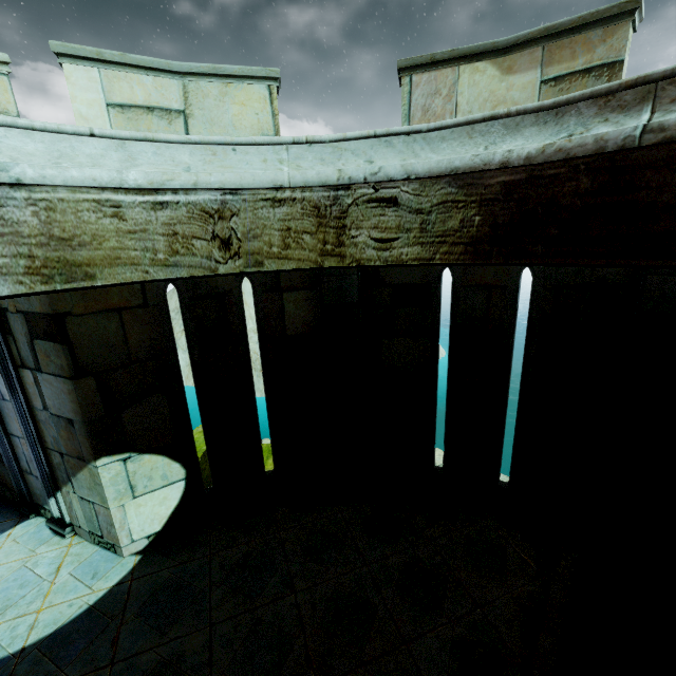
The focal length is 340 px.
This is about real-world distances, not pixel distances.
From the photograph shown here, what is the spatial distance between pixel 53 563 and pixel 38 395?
2335mm

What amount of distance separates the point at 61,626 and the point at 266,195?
5.22m

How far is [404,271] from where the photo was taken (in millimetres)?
4523

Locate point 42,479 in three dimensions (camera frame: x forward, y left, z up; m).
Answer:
(4.84, 4.23, -2.02)

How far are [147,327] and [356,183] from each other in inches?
138

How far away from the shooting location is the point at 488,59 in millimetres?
3609

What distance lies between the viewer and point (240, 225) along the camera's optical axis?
1.75m

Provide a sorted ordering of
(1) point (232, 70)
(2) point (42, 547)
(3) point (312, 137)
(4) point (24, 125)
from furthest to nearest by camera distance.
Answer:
(2) point (42, 547), (1) point (232, 70), (3) point (312, 137), (4) point (24, 125)

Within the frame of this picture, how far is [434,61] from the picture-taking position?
3.72 m

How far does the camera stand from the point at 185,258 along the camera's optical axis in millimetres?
1684

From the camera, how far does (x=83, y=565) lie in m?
4.49

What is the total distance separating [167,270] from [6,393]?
4.81 meters

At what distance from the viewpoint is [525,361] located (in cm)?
425

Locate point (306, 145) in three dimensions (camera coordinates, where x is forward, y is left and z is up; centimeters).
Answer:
(174, 16, 99)

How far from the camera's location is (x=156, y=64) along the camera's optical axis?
11.6 ft

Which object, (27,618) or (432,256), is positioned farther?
(27,618)

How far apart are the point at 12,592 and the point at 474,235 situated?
647 cm

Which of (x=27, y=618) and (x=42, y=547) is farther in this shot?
(x=42, y=547)

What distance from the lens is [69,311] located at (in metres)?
3.68

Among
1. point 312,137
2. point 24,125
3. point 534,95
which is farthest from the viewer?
point 534,95

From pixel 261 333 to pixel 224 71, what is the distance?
10.00 ft

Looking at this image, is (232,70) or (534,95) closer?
(534,95)

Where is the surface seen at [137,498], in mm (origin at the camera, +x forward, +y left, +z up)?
(4508, 2669, -2134)
